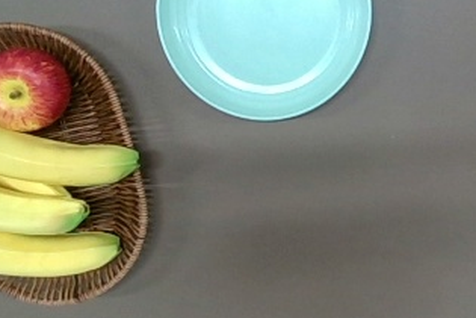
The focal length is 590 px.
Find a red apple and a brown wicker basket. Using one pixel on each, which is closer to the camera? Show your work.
Red apple: pixel (23, 84), depth ≈ 50.8 cm
Brown wicker basket: pixel (94, 118), depth ≈ 56.5 cm
Compare the depths: 50.8 < 56.5
Closer to the camera: red apple
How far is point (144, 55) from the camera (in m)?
0.57
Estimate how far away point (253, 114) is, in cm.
55.3
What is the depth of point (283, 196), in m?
0.59
